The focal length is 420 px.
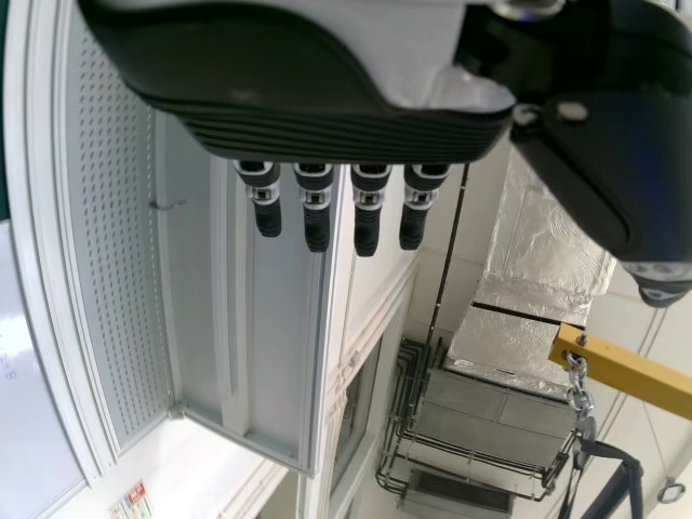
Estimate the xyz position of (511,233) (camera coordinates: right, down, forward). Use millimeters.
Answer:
(917, -95, 2326)

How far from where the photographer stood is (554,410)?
236.9cm

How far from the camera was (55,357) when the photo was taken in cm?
77.1

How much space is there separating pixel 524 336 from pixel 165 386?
6.661 ft

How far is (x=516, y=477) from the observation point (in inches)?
102.15

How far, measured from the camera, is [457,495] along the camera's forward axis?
2.71 meters

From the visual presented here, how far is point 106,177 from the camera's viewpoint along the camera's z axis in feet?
2.82

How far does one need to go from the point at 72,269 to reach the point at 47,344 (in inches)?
7.00

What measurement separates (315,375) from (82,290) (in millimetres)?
562

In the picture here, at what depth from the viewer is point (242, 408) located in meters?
0.93

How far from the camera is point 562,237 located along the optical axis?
218.2cm

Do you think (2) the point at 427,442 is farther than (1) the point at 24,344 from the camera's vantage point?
Yes

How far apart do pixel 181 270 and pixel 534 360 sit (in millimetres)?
2158

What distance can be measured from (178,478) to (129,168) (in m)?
0.97

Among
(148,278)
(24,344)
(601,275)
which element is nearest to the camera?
(24,344)

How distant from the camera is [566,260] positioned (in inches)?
86.39

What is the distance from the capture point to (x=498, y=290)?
2.42m

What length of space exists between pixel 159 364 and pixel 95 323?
0.787 ft

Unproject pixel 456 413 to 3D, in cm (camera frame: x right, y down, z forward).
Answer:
(70.9, 113.0, 269.8)

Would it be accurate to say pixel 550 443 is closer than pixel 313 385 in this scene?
No

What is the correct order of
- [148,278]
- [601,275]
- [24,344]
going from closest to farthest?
[24,344], [148,278], [601,275]

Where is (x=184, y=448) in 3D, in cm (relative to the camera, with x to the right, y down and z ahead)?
(-53.9, 63.6, 118.1)

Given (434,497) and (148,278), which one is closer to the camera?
(148,278)
